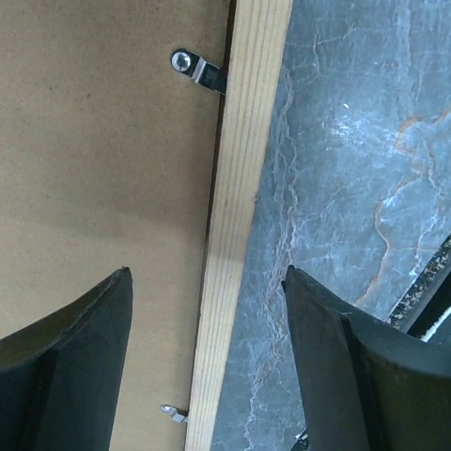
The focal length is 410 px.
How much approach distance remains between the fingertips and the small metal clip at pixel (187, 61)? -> About 41 mm.
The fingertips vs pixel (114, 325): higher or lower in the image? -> Higher.
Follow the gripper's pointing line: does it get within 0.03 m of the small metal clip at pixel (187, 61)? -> No
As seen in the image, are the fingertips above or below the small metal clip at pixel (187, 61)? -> Below.
